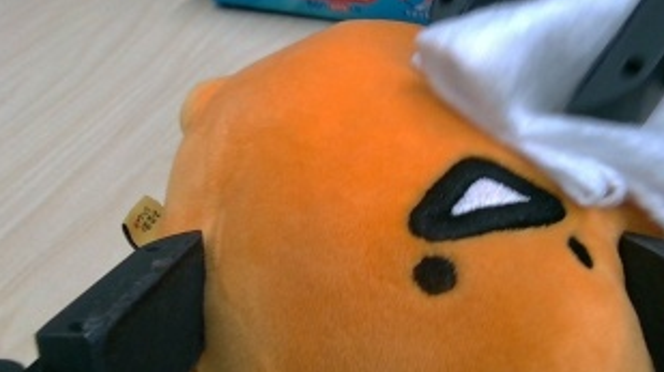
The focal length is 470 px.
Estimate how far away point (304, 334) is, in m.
0.076
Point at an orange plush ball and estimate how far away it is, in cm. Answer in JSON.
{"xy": [426, 351], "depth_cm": 7.1}
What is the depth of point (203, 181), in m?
0.095
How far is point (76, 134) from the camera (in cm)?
23.5
